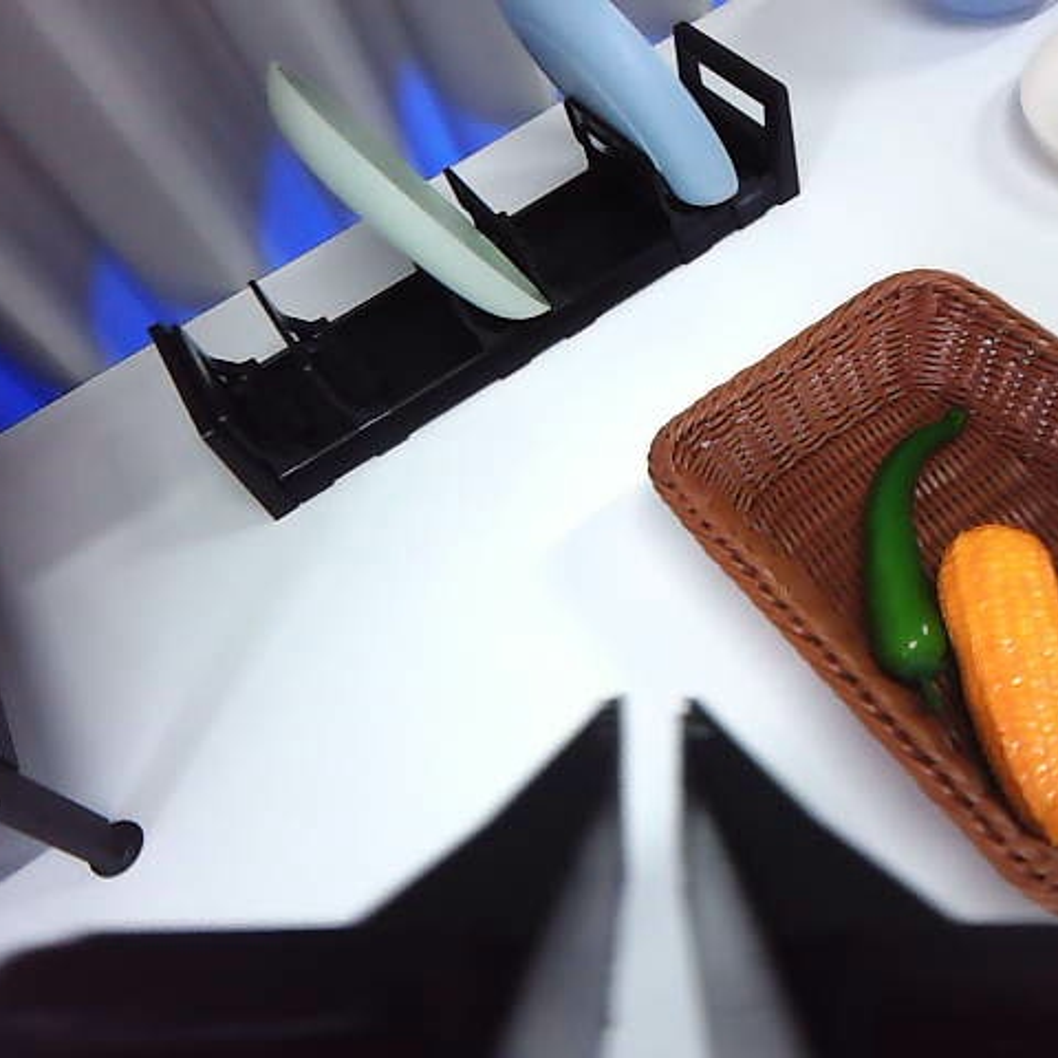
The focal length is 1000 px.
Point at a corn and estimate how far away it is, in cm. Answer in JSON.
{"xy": [999, 589], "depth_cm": 41.3}
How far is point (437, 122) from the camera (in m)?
0.75
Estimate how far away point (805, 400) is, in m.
0.52
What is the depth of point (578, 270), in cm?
65.9
